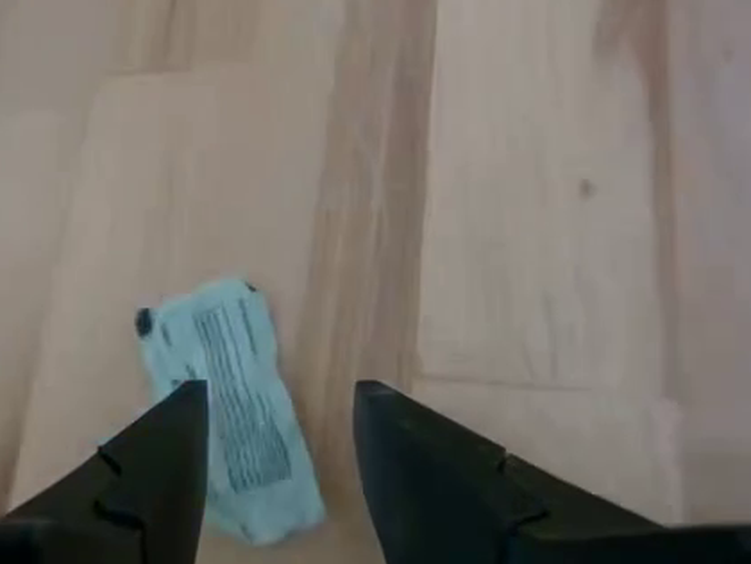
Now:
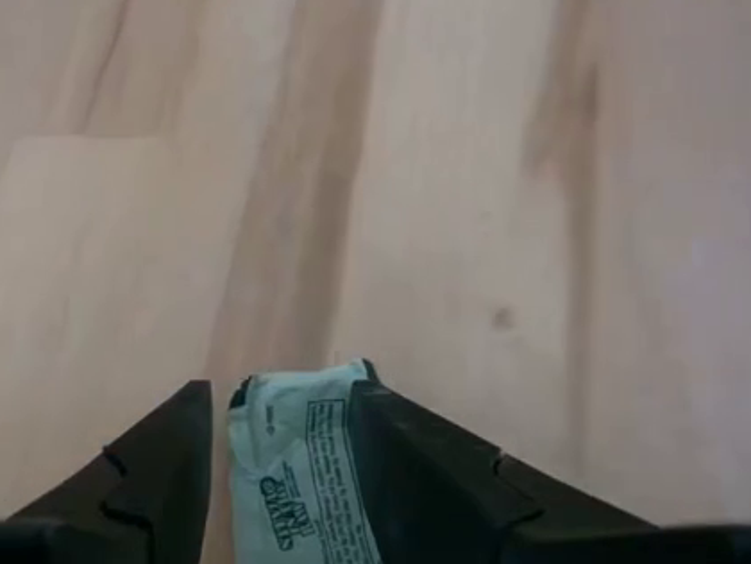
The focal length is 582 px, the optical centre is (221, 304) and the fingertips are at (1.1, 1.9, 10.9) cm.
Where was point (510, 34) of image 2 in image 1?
out of view
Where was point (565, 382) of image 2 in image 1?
[653, 242]
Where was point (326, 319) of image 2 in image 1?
[417, 215]
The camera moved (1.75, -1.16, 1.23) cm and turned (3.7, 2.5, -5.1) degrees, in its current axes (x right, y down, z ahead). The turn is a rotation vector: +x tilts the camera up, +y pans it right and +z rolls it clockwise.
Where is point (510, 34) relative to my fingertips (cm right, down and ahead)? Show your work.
Same point in image 1: out of view, so can't triangulate
Depth by eye: about 12.9 cm
Right of the camera = (x - centre x) * depth / focal length = (510 - 221) * 12.9 / 582 = 6.4 cm
Down from the camera = (y - centre y) * depth / focal length = (34 - 304) * 12.9 / 582 = -6.0 cm
Offset = (right, down, depth) - fingertips = (6.4, -6.0, 12.9) - (1.1, 1.9, 10.9) = (5.3, -7.9, 2.0) cm
Would the fingertips close on that exact spot? no
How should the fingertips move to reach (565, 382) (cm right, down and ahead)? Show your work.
Same point in image 1: (653, 242)
Lens distortion: small
With the camera's turn undone = (653, 242) rotated by (-3.7, -2.5, 5.1) degrees = (616, 317)
Parallax in y = 317 - 382 = -65 px
Pixels from centre = 317 - 304 = 13 px
Depth = (focal length * move down - pixels from centre * move ahead) / parallax = (582 * (-1.16) - 13 * 1.23) / (-65) = (-675.12 - 15.99) / (-65) = -691.11 / (-65) = 10.6 cm
Right of the camera = (x - centre x) * depth / focal length = (565 - 221) * 10.6 / 582 = 6.3 cm
Down from the camera = (y - centre y) * depth / focal length = (382 - 304) * 10.6 / 582 = 1.4 cm
Offset = (right, down, depth) - fingertips = (6.3, 1.4, 10.6) - (1.1, 1.9, 10.9) = (5.2, -0.5, -0.3) cm
Would the fingertips close on that exact spot? no
